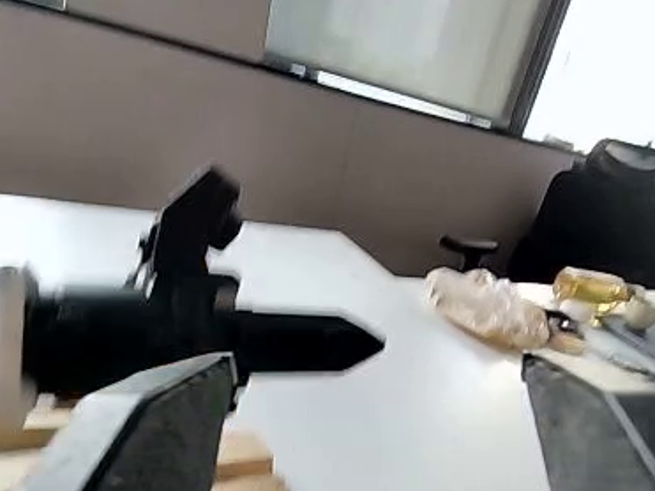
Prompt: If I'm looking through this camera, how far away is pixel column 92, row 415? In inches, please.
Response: 3.0 inches

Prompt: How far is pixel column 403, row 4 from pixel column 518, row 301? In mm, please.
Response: 1271 millimetres

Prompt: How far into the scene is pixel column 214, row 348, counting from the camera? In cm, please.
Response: 22.6 centimetres

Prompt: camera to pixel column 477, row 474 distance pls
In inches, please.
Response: 16.7 inches

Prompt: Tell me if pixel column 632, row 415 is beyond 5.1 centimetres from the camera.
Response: Yes

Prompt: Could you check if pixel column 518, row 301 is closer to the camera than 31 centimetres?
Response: No

